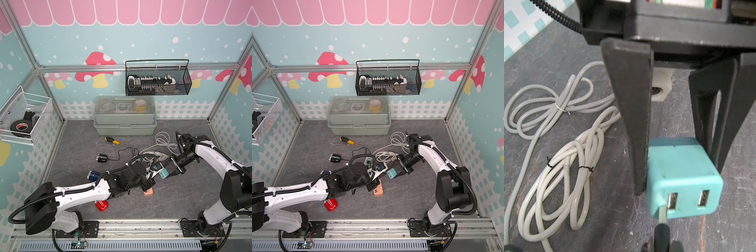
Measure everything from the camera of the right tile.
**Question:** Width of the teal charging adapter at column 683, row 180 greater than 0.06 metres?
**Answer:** no

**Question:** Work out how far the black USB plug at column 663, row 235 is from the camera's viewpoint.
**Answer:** 0.093 metres

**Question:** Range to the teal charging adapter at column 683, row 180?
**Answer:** 0.108 metres

